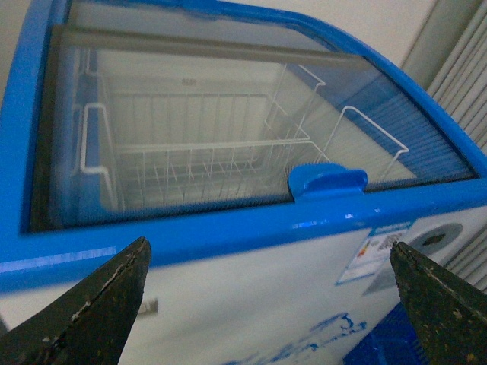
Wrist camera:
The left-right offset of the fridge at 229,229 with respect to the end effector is 19mm to the left.
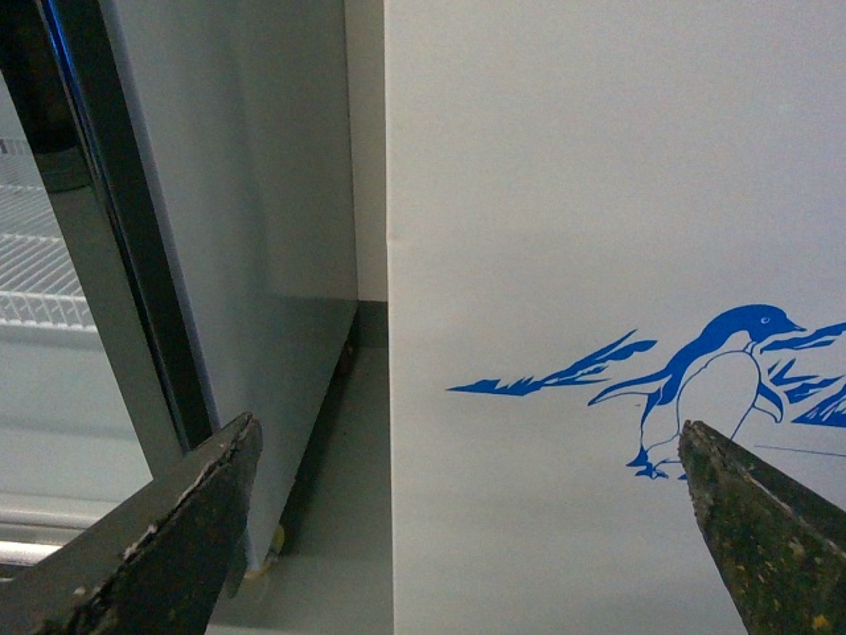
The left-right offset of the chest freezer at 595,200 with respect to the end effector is 71mm to the right.
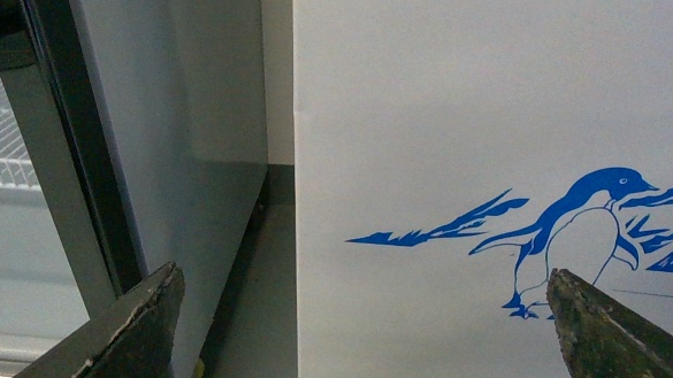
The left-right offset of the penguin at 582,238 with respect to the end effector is 158mm to the right.
